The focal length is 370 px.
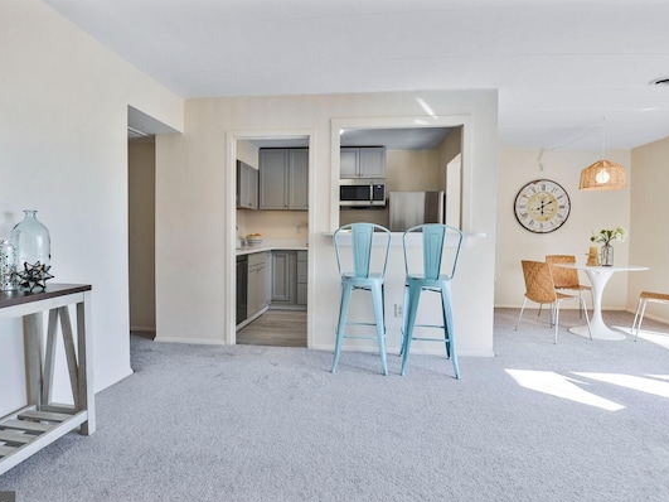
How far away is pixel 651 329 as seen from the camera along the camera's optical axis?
4.48 metres

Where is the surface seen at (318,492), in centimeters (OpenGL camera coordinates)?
(-7, -103, -159)

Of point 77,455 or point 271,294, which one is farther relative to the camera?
point 271,294

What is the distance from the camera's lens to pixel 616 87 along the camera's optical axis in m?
3.30

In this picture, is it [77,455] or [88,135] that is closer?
[77,455]

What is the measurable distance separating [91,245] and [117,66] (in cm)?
136

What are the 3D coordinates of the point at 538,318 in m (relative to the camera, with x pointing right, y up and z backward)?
(2.76, -0.91, -5.06)

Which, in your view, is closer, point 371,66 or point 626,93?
point 371,66

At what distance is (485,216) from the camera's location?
3.42m

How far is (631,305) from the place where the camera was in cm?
564

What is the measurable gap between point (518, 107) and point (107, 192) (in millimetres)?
3874

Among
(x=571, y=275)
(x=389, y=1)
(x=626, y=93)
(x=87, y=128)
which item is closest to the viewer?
(x=389, y=1)

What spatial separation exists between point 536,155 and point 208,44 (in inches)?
199

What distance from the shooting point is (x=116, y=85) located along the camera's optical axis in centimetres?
275

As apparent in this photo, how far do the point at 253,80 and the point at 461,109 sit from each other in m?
1.87

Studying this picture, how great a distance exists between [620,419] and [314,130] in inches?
125

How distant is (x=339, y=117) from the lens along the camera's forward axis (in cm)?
352

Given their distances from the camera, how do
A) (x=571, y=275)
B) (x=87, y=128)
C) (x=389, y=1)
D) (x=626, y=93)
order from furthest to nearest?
(x=571, y=275) → (x=626, y=93) → (x=87, y=128) → (x=389, y=1)

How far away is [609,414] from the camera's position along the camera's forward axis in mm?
2331

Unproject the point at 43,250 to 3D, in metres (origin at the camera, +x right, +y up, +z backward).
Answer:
(-1.56, 0.00, -1.98)

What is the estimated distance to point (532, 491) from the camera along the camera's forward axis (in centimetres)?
161

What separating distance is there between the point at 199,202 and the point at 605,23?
3.42 metres

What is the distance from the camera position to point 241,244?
552 cm
